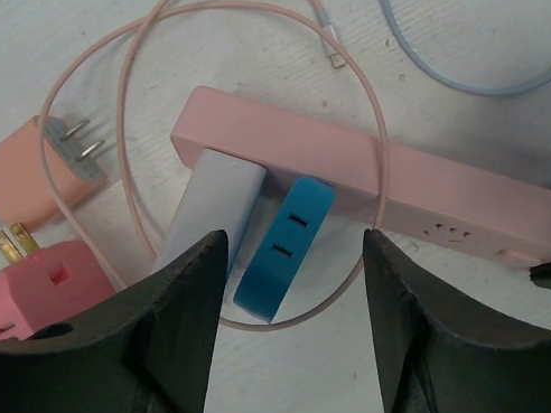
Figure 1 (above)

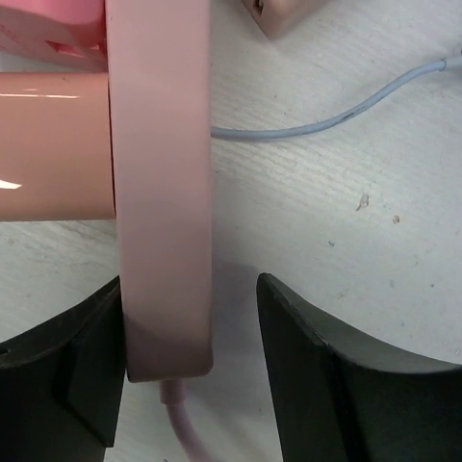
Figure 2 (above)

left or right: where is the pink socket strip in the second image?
left
